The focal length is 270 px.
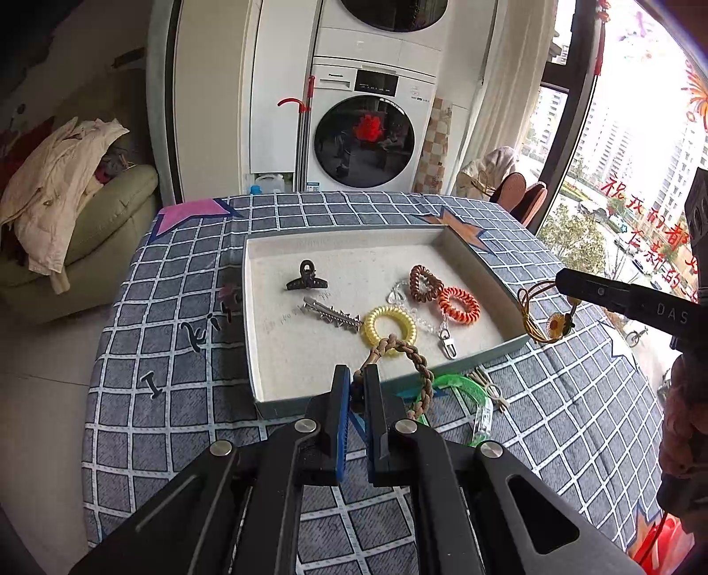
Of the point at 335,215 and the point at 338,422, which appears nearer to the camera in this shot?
the point at 338,422

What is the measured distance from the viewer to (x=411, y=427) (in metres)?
0.075

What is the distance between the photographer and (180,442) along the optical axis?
164 millimetres

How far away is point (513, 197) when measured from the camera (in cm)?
88.0

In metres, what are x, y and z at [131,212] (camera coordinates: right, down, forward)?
(-0.721, -0.289, 0.616)

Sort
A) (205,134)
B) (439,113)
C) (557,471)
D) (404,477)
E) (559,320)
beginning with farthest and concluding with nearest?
(439,113), (205,134), (557,471), (559,320), (404,477)

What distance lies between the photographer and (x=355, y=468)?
0.177m

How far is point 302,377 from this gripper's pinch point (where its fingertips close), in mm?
108

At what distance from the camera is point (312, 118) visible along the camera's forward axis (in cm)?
102.0

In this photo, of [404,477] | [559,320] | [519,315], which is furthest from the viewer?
[519,315]

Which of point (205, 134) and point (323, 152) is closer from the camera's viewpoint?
point (205, 134)

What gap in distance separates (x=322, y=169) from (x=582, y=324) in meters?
1.242

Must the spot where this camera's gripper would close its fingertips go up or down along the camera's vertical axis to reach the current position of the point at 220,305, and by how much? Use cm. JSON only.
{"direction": "up", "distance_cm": 3.2}

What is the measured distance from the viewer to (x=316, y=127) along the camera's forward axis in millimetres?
1054

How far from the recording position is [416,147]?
122.4 centimetres

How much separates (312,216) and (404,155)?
1.073 meters

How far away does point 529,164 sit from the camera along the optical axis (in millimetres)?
1173

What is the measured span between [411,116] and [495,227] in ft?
3.119

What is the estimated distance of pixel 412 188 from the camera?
145.1 centimetres

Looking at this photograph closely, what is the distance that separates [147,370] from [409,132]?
1395 millimetres

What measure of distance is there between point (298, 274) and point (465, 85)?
158.0cm

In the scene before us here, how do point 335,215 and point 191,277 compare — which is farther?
point 335,215

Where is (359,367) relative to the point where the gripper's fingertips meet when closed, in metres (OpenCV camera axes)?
(0.002, 0.023, 0.107)

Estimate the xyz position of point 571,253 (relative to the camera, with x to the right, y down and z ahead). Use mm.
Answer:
(3237, -751, 3158)

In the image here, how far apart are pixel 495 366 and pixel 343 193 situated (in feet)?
1.306

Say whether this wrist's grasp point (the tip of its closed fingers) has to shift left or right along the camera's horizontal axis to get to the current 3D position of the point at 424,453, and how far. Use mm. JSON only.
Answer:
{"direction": "right", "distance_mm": 18}

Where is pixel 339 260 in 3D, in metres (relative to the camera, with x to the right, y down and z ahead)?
(-0.022, -0.053, 0.339)
